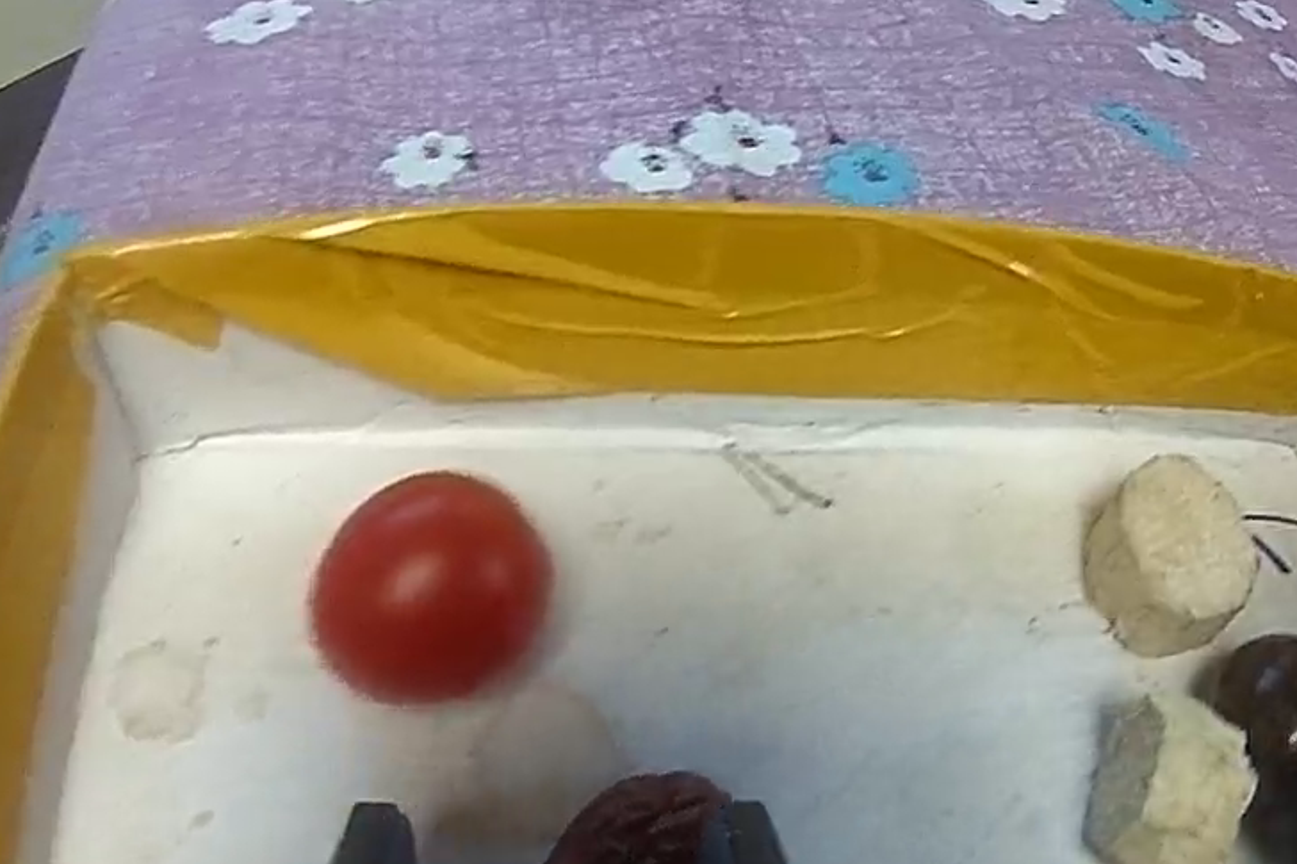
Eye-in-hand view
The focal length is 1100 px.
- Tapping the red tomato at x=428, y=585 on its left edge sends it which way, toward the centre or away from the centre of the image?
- toward the centre
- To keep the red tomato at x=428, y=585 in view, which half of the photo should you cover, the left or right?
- right
